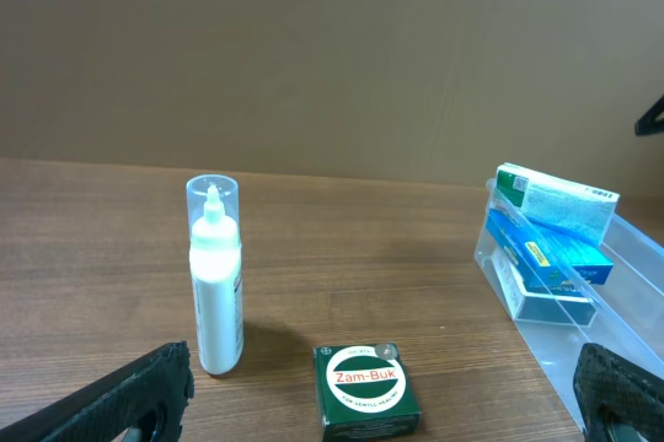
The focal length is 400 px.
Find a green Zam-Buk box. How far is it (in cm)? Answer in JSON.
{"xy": [367, 404], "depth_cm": 26.0}
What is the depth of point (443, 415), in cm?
29.1
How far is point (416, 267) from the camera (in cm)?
45.1
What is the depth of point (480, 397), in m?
0.31
